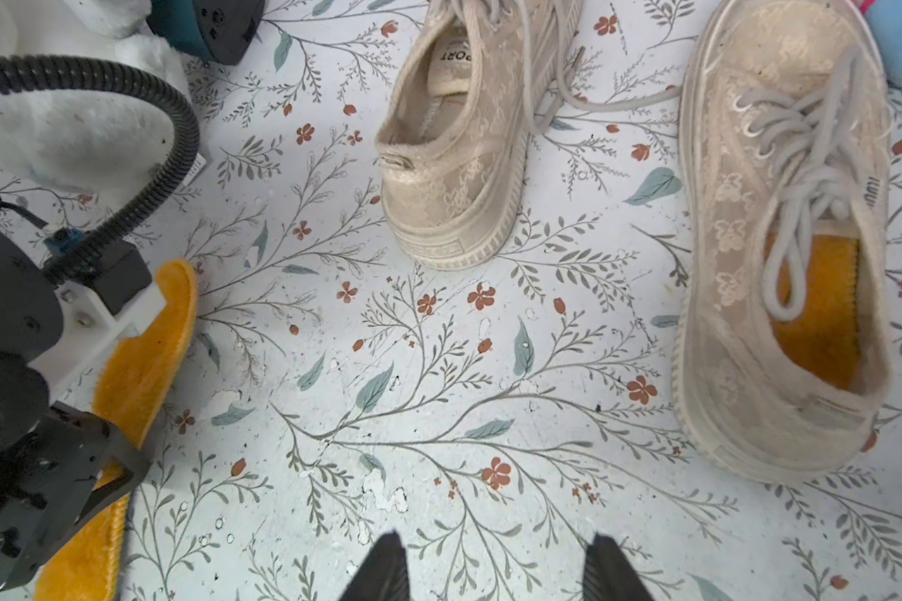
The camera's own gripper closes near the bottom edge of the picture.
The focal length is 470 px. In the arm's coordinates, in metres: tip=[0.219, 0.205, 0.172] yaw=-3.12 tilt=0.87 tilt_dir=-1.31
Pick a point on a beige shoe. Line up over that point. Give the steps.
Beige shoe: pixel (784, 112)
Going straight down, the gripper lands at: (582, 524)
Gap right in the picture ~ 0.109 m
Gap up in the picture ~ 0.166 m
Picture right, in the arm's axes = (cos(yaw), sin(yaw)) = (cos(-3.12), sin(-3.12)) = (-1.000, -0.022)
Picture up, in the arm's axes = (-sin(yaw), cos(yaw)) = (0.022, -1.000)
Move = gap right * picture right + gap up * picture up = 0.109 * (-1.000, -0.022) + 0.166 * (0.022, -1.000) = (-0.105, -0.168) m
Goal = tip + move = (0.219, 0.205) + (-0.105, -0.168) = (0.114, 0.037) m
Length of the move = sqrt((-0.105)**2 + (-0.168)**2) = 0.198 m
Lined up to begin with (within 0.02 m)? 0.198 >= 0.02, so no
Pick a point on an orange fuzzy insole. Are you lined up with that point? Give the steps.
Orange fuzzy insole: pixel (75, 587)
Going straight down, the gripper lands at: (582, 524)
Gap right in the picture ~ -0.294 m
Gap up in the picture ~ -0.036 m
Picture right, in the arm's axes = (cos(yaw), sin(yaw)) = (cos(-3.12), sin(-3.12)) = (-1.000, -0.022)
Picture up, in the arm's axes = (-sin(yaw), cos(yaw)) = (0.022, -1.000)
Move = gap right * picture right + gap up * picture up = -0.294 * (-1.000, -0.022) + (-0.036) * (0.022, -1.000) = (0.293, 0.042) m
Goal = tip + move = (0.219, 0.205) + (0.293, 0.042) = (0.512, 0.247) m
Length of the move = sqrt(0.293**2 + 0.042**2) = 0.296 m
Lined up (within 0.02 m)? 0.296 >= 0.02, so no
